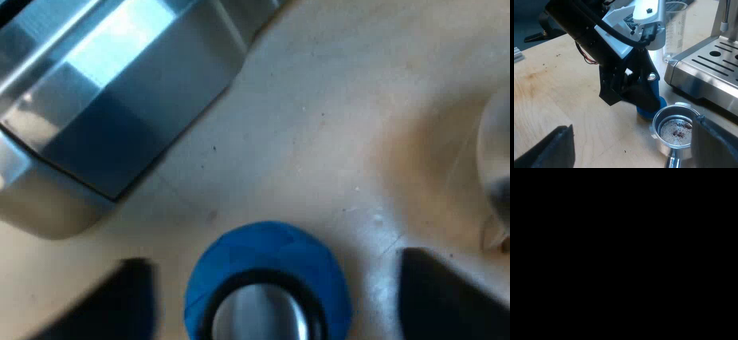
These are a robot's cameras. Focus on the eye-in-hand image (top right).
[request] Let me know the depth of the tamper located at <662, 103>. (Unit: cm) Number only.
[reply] 32.6
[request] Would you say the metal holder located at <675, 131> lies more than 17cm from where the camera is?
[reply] Yes
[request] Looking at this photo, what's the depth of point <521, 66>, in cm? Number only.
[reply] 51.8
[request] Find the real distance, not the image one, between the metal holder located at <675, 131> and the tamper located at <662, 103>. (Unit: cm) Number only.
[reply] 6.7
